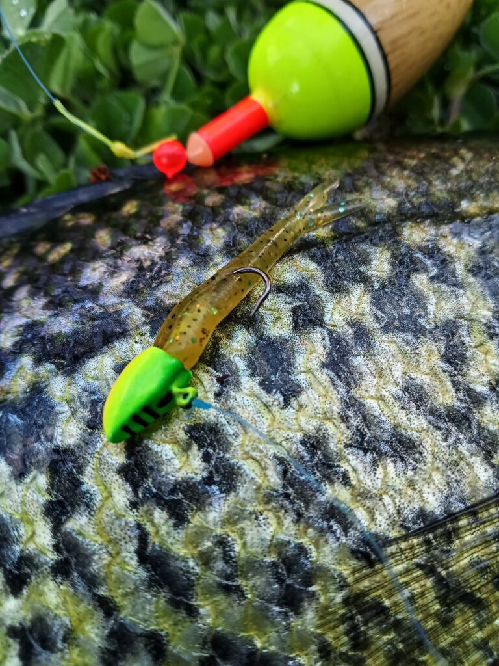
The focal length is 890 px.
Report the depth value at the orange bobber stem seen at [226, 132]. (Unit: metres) 0.17 metres.
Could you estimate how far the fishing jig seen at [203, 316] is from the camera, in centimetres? 13 centimetres.
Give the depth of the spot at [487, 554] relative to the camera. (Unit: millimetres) 132 millimetres.
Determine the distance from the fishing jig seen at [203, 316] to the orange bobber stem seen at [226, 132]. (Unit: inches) 2 inches.
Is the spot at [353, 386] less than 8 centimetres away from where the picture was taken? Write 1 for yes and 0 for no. 0
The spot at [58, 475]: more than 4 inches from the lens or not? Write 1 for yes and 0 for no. 1
